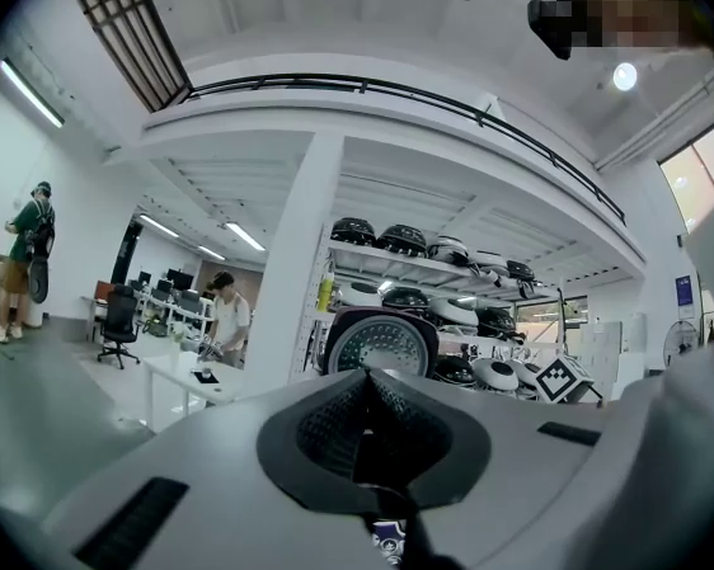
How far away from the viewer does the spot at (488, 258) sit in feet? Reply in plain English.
Depth: 3.9 ft.

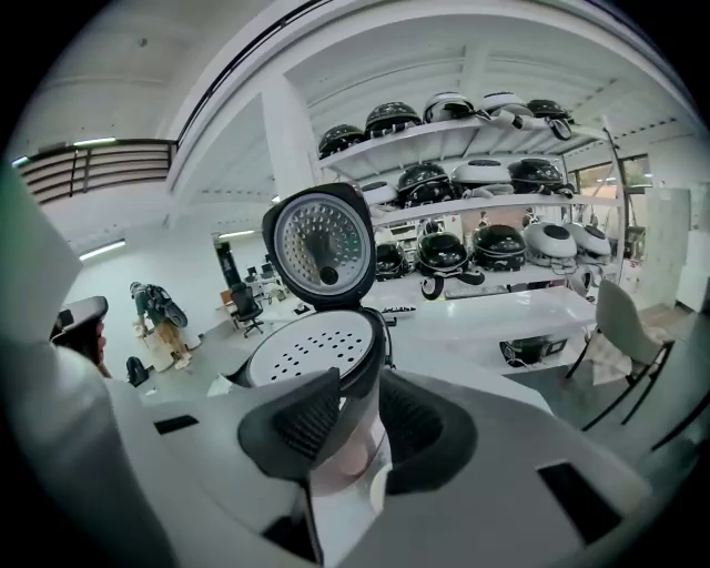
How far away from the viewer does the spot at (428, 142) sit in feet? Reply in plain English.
Depth: 2.5 ft.

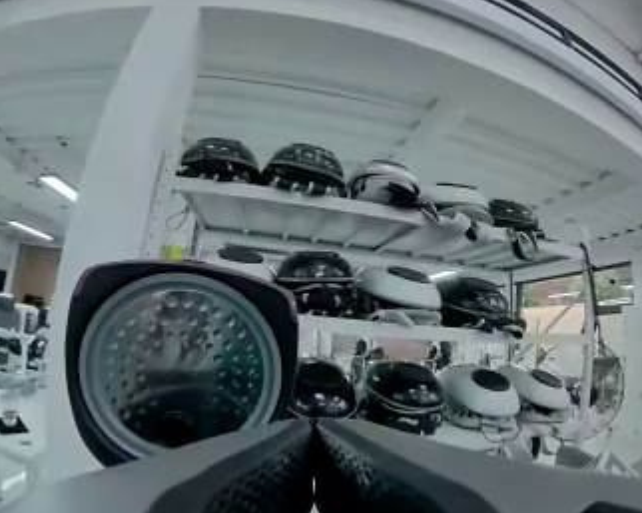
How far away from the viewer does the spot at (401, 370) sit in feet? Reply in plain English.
Depth: 3.9 ft.

